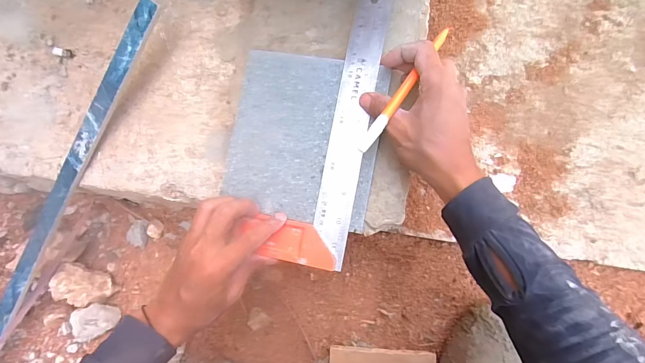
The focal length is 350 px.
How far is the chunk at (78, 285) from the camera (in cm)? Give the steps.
Opposite edges: (51, 277), (110, 296)
Real span ~ 9.2 cm
Span in pixels = sqrt((110 - 51)**2 + (296 - 277)**2) = 62 px
Distance from the camera = focal length * real span / span in pixels = 350 * 9.2 / 62 = 51.9 cm
